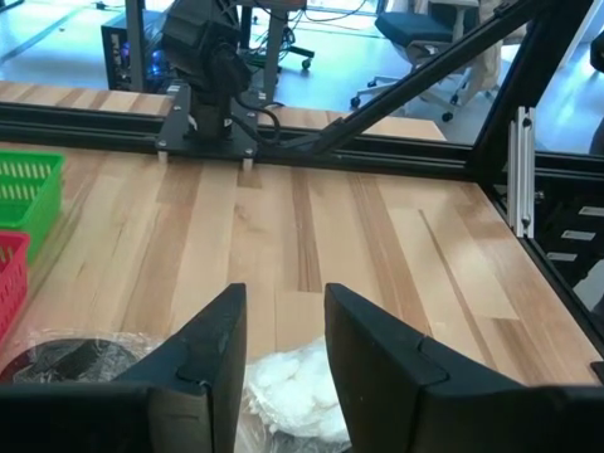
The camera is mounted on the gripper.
Distance from the claw tips to the green basket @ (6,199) is estimated at 40.9 cm.
